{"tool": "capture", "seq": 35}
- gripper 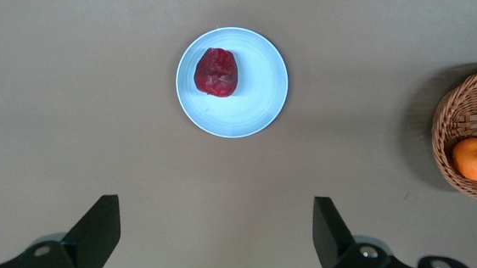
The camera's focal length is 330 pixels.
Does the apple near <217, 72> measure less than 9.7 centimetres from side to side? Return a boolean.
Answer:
true
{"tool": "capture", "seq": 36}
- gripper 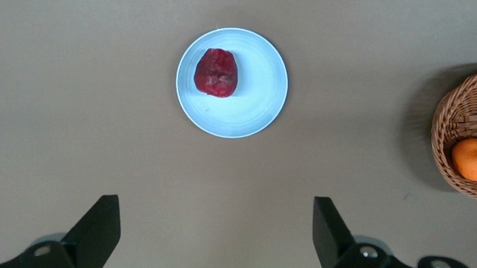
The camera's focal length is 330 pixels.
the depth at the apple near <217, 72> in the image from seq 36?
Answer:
53.0 centimetres.
